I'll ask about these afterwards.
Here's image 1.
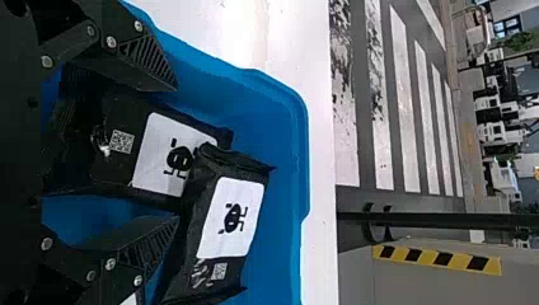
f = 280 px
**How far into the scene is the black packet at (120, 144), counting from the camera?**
I'd say 0.18 meters.

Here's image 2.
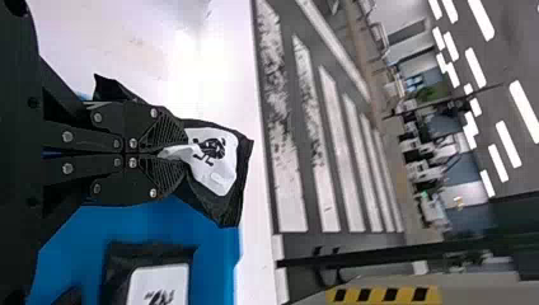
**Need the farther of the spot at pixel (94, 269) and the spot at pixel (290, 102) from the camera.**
The spot at pixel (290, 102) is deeper.

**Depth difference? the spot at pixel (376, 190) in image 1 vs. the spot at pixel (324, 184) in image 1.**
About 1.97 meters further away.

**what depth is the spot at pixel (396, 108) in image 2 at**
7.35 meters, roughly.

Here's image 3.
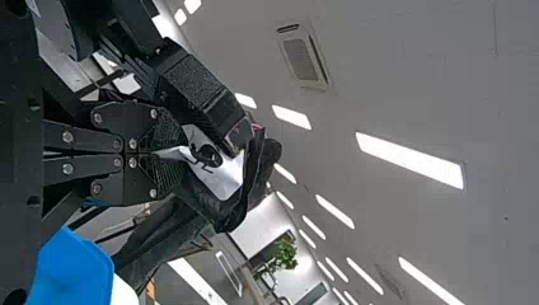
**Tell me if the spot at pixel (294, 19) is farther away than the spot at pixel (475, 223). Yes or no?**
Yes.

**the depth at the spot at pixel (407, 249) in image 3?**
The spot at pixel (407, 249) in image 3 sits about 3.93 meters away.

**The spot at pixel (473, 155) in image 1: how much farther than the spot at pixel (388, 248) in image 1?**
The spot at pixel (473, 155) in image 1 is farther by 4.02 meters.

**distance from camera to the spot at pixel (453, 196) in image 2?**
It's 7.06 meters away.

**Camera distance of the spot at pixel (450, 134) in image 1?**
The camera is 5.17 meters from the spot at pixel (450, 134) in image 1.

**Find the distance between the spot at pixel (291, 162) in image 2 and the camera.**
Roughly 2.32 meters from the viewpoint.

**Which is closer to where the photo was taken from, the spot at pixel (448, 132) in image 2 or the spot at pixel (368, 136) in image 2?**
The spot at pixel (368, 136) in image 2, by the look of it.

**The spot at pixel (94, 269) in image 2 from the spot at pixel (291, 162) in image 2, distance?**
I get 2.11 meters.

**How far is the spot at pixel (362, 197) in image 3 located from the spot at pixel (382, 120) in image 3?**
Looks like 1.85 meters.

